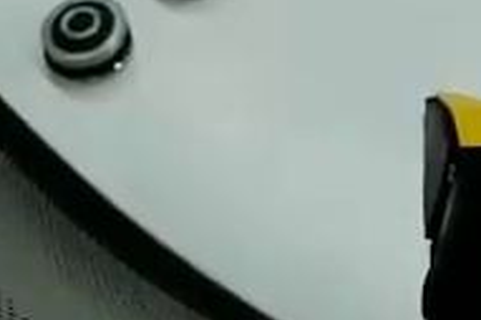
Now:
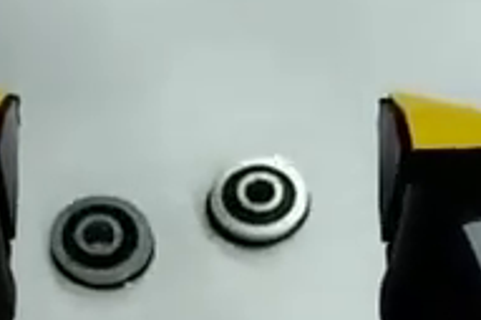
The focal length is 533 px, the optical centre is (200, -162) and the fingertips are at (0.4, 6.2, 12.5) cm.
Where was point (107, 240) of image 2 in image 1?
[88, 27]
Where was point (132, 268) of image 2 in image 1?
[117, 44]
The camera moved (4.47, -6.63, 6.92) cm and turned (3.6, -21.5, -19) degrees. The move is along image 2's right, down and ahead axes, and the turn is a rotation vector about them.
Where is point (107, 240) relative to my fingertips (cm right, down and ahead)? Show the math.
Same point in image 1: (88, 27)
Lens distortion: too large to triangulate
Depth: about 16.4 cm
Right of the camera: about -3.7 cm
Down from the camera: about 15.8 cm
From the fingertips = (right, down, depth) - fingertips = (-3.7, 15.8, 16.4) - (0.4, 6.2, 12.5) = (-4.1, 9.6, 3.9) cm
Between the fingers? no
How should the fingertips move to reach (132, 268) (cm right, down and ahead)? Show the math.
Same point in image 1: (117, 44)
Lens distortion: too large to triangulate
Depth: about 15.4 cm
Right of the camera: about -2.6 cm
Down from the camera: about 16.5 cm
From the fingertips = (right, down, depth) - fingertips = (-2.6, 16.5, 15.4) - (0.4, 6.2, 12.5) = (-3.0, 10.3, 2.9) cm
Between the fingers? no
